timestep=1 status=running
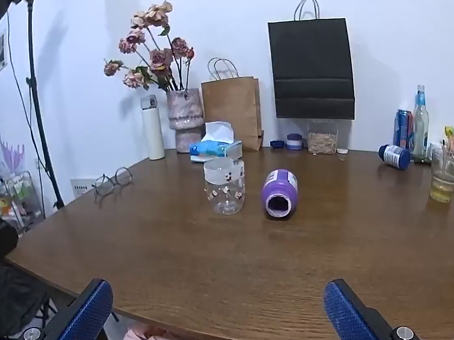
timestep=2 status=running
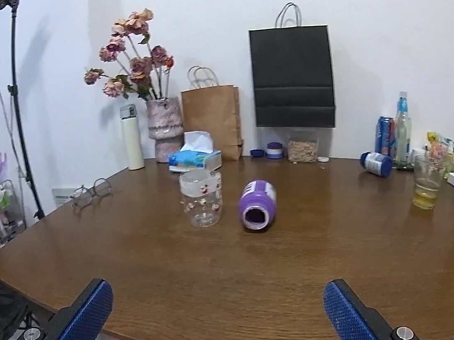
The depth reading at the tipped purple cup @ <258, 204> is forty centimetres.
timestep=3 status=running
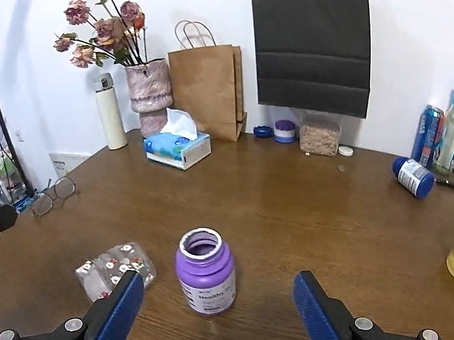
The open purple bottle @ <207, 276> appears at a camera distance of twenty-five centimetres.
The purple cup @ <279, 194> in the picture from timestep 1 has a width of six centimetres.
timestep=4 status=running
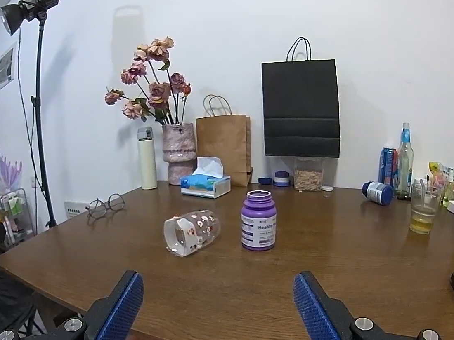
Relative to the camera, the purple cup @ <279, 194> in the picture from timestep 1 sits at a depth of forty centimetres.
